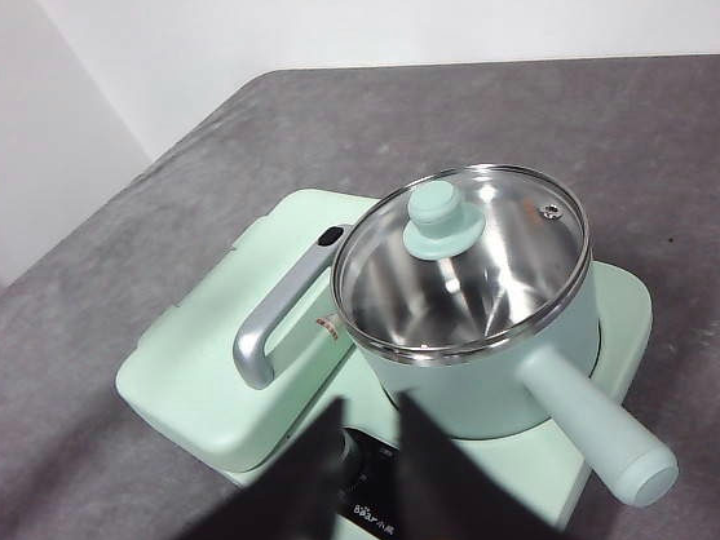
Of point <636, 116> and point <517, 451>, the one nearer the lens is point <517, 451>.
The photo places point <615, 492> at a depth of twenty-six centimetres.
Of point <65, 293> and point <244, 145>, the shallower in depth is point <65, 293>.
